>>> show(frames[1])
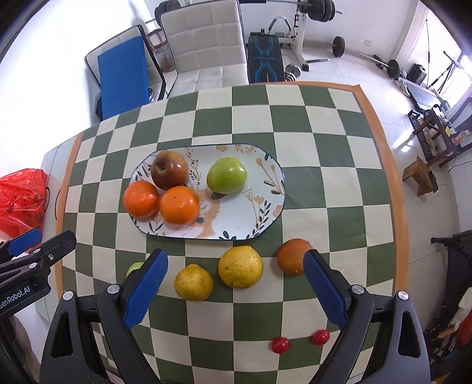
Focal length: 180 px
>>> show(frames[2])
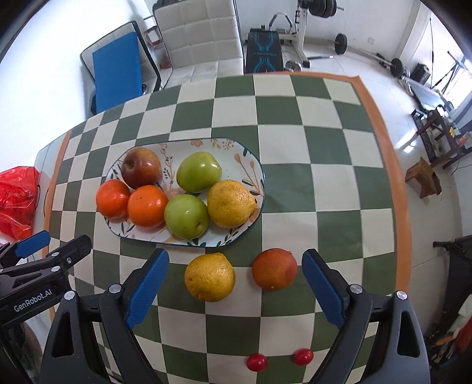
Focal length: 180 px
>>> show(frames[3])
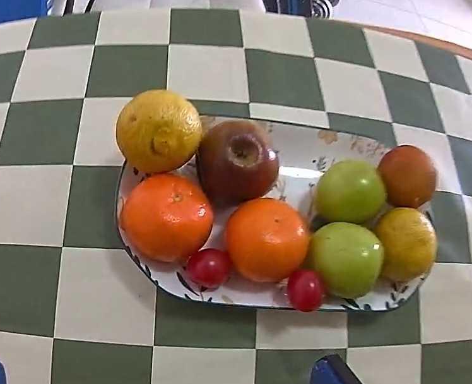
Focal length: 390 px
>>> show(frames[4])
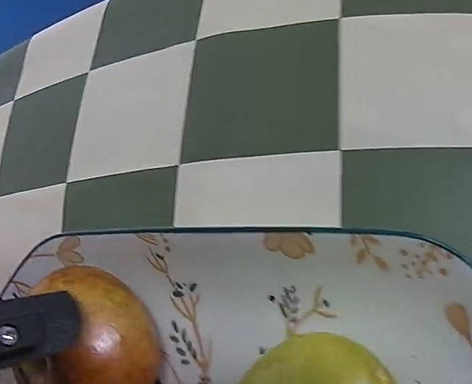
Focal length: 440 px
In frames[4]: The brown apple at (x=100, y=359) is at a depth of 14.4 centimetres.
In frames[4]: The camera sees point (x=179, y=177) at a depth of 21.4 centimetres.
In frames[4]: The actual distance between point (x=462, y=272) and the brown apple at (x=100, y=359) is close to 13.0 centimetres.
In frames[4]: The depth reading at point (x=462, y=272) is 12.8 centimetres.
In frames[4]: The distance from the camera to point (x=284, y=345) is 12.6 centimetres.
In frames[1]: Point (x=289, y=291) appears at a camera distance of 25.0 centimetres.
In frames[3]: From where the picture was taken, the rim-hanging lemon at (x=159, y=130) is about 25.1 centimetres away.
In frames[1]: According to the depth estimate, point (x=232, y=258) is 22.3 centimetres from the camera.
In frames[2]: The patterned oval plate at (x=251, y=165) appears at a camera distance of 24.5 centimetres.
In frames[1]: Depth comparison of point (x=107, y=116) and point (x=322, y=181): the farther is point (x=107, y=116).
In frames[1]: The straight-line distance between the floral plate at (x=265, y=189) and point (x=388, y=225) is 25.6 centimetres.
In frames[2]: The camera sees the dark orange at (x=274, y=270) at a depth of 18.5 centimetres.
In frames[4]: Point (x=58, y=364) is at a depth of 14.0 centimetres.
